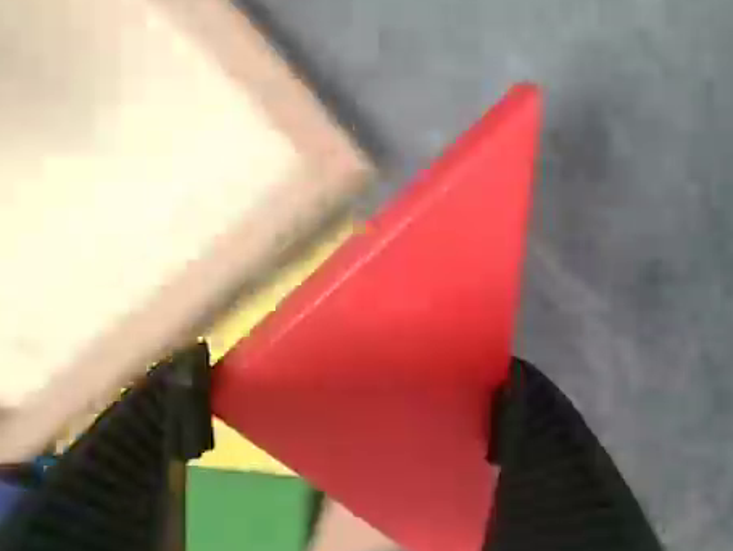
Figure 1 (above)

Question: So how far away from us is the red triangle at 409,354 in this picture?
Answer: 12.2 cm

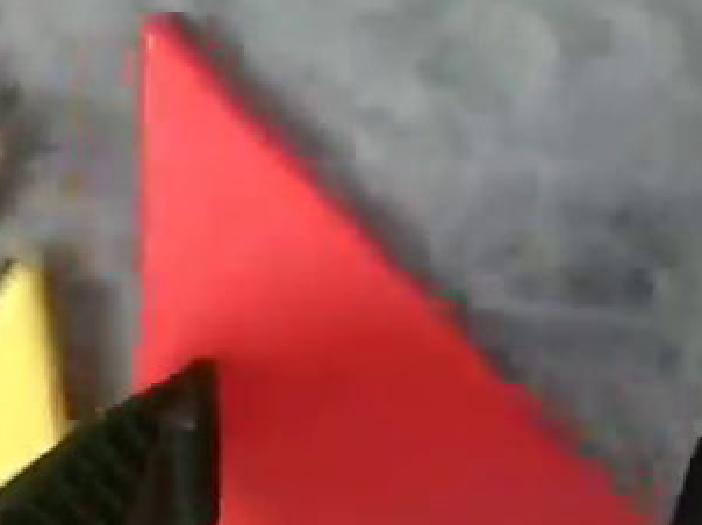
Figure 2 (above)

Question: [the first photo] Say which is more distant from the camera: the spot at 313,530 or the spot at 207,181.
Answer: The spot at 313,530

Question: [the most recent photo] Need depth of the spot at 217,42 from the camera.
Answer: 11.7 cm

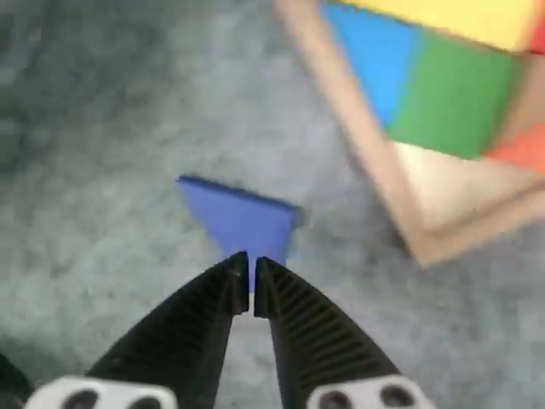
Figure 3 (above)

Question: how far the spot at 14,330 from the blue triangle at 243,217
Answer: 12.7 cm

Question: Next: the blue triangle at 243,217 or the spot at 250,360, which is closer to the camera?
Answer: The blue triangle at 243,217

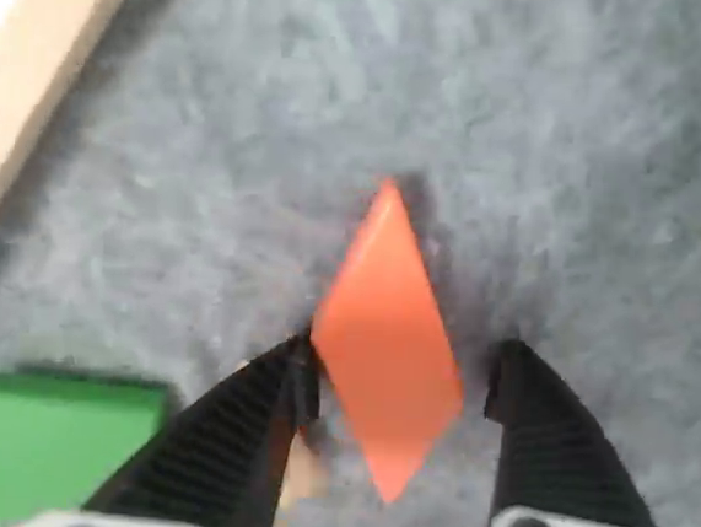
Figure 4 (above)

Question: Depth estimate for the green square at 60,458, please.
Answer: 11.7 cm

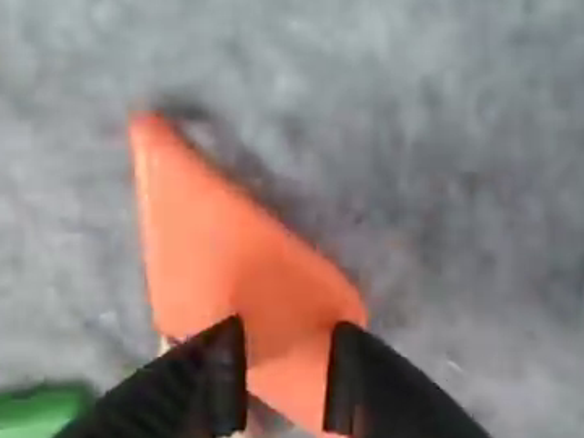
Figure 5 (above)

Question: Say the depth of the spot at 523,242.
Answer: 12.6 cm

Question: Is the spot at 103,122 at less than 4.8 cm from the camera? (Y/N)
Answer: N

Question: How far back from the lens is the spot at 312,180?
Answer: 12.1 cm

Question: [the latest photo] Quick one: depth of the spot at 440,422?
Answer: 10.1 cm

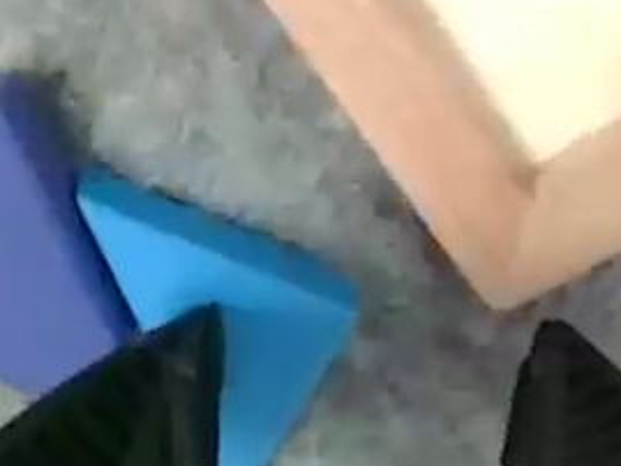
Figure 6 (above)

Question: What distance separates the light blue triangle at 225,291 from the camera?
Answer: 11.5 cm

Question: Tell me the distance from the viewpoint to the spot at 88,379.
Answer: 10.4 cm

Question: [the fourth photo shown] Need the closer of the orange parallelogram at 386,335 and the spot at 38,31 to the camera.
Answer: The spot at 38,31

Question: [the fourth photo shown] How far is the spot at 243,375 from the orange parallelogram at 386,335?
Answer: 2.8 cm

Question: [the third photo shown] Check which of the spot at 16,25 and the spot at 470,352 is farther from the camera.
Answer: The spot at 470,352

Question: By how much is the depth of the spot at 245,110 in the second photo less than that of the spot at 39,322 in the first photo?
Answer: 5.5 cm

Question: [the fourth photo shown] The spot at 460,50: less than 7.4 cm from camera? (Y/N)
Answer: N

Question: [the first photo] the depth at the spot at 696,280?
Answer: 18.5 cm

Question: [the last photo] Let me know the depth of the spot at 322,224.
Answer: 11.8 cm

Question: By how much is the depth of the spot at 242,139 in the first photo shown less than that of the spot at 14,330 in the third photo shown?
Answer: 2.7 cm

